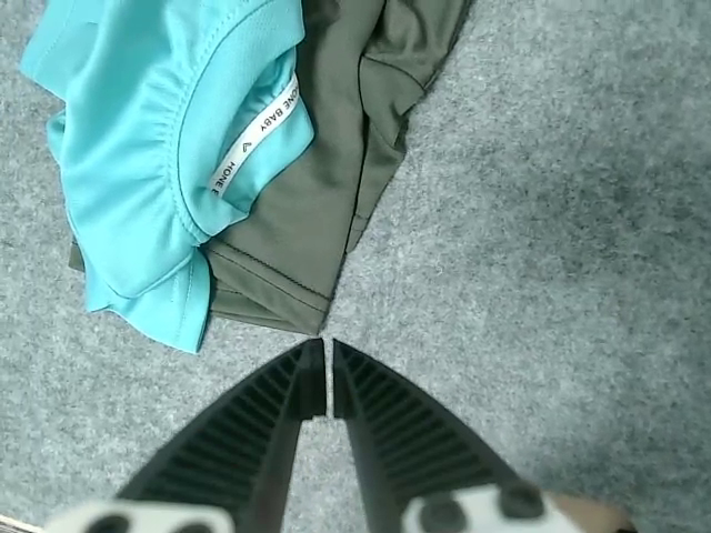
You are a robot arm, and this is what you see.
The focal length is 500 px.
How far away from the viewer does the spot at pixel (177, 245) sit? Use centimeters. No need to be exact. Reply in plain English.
The estimated depth of the spot at pixel (177, 245) from the camera is 22 cm.
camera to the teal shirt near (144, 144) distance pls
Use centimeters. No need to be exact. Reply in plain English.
Seen from the camera, the teal shirt near (144, 144) lies at a depth of 21 cm.
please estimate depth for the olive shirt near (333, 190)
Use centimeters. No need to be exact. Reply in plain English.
The olive shirt near (333, 190) appears at a camera distance of 23 cm.
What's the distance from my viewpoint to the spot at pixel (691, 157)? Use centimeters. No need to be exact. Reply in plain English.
The spot at pixel (691, 157) appears at a camera distance of 21 cm.
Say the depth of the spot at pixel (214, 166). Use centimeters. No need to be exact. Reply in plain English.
The spot at pixel (214, 166) lies at roughly 22 cm from the camera.
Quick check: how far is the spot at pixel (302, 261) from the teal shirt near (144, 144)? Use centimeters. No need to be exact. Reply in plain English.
Between the spot at pixel (302, 261) and the teal shirt near (144, 144), the distance is 9 cm.
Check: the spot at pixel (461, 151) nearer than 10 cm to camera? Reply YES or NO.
NO
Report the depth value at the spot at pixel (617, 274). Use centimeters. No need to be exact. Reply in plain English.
In this image, the depth of the spot at pixel (617, 274) is roughly 22 cm.
